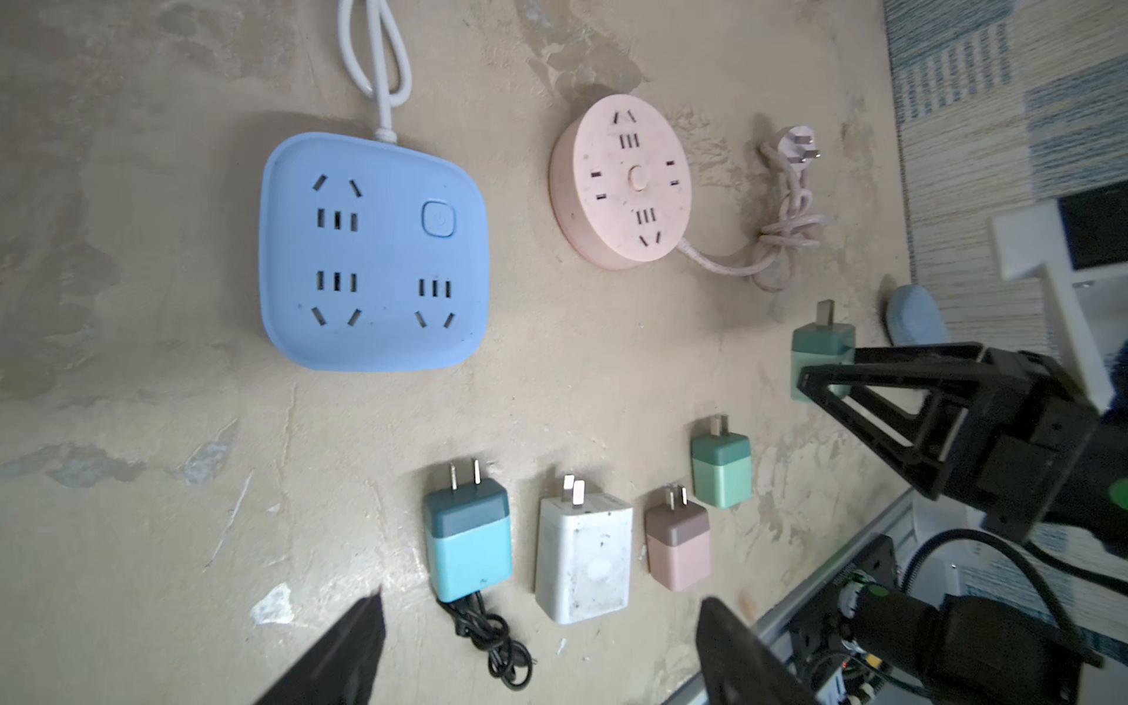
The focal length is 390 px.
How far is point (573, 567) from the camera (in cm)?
22.9
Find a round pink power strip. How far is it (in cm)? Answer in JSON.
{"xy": [620, 192], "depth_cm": 25.0}
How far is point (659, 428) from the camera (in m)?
0.29
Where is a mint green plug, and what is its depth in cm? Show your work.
Location: (722, 451)
Opposite edges: (692, 463), (751, 460)
Size in the image = √((751 − 692)² + (463 − 460)²) = 59 px
Real size ≈ 4.6 cm
Depth = focal length × real size ÷ size in the image = 390 × 4.6 ÷ 59 = 30.4 cm
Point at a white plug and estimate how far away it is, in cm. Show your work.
Location: (585, 522)
Opposite edges: (538, 547), (630, 553)
Size in the image = √((630 − 538)² + (553 − 547)²) = 92 px
Real size ≈ 5.7 cm
Depth = focal length × real size ÷ size in the image = 390 × 5.7 ÷ 92 = 24.2 cm
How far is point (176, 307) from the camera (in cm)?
16.3
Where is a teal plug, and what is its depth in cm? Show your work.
Location: (464, 512)
Opposite edges: (426, 534), (510, 526)
Size in the image = √((510 − 426)² + (534 − 526)²) = 84 px
Real size ≈ 4.3 cm
Depth = focal length × real size ÷ size in the image = 390 × 4.3 ÷ 84 = 20.0 cm
